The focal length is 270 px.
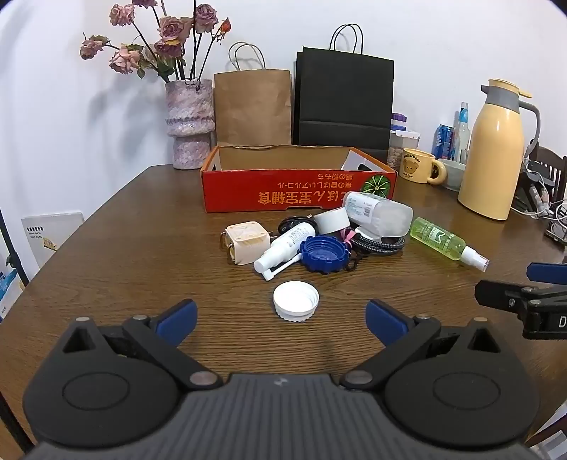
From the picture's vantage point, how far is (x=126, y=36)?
20.43 inches

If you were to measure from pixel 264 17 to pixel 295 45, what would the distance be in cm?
12.6

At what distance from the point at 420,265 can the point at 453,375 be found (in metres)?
0.282

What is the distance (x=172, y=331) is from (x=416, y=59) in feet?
3.079

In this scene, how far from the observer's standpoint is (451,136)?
70.9 cm

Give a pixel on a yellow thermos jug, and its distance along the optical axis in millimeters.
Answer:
(496, 152), 392 millimeters

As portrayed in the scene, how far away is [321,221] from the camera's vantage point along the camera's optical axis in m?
0.342

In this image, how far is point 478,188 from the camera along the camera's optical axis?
45.2 centimetres

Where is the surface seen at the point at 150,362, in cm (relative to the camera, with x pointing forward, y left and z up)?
(6.7, 4.0, -3.9)

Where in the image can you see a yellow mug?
[418,165]

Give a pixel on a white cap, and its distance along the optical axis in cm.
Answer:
[296, 302], 22.7 cm

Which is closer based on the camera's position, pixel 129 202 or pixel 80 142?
pixel 129 202

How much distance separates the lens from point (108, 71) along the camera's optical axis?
570mm

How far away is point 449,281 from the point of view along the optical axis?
27.1 centimetres

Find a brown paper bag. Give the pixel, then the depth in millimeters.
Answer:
[252,106], 634 millimeters

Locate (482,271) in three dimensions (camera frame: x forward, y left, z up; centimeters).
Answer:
(28.6, -27.7, -4.9)

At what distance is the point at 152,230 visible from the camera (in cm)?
36.5

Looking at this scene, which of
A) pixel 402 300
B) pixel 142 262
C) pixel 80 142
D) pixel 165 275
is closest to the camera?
pixel 402 300

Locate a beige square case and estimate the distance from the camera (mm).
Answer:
(245,242), 285 mm

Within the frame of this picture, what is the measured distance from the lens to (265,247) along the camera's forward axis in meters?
0.296

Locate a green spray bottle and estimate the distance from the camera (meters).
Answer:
(443, 242), 0.312 meters

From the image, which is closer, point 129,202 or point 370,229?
point 370,229

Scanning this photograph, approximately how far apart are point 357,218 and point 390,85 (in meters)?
0.482
